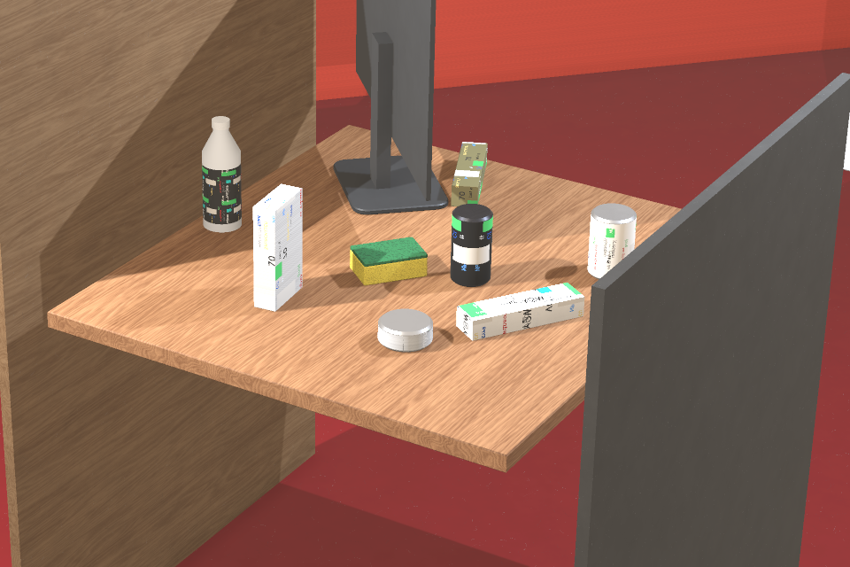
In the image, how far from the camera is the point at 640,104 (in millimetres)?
6487

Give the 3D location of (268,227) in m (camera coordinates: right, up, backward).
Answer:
(-0.243, 0.087, -3.667)

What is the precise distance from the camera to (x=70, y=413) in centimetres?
398.1

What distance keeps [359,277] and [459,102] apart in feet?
8.829

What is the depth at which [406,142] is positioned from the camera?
397.5cm

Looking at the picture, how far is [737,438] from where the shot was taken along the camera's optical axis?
3793 millimetres

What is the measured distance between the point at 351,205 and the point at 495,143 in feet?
7.152

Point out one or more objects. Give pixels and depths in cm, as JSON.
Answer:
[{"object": "can", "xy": [471, 244], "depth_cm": 378.3}]

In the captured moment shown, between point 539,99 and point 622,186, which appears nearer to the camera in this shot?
point 622,186

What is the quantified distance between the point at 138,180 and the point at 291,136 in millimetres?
482

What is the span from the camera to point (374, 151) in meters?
4.123

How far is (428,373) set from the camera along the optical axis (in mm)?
3562

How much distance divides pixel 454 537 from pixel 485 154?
0.781 metres

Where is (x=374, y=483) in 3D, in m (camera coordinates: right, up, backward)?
(-0.101, -0.397, -4.691)

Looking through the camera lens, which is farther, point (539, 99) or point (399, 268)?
point (539, 99)

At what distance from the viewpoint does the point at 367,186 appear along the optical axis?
4139mm

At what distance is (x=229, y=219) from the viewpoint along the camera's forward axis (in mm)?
3976

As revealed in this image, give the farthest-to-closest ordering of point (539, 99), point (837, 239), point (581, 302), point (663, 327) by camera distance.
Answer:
point (539, 99), point (837, 239), point (581, 302), point (663, 327)
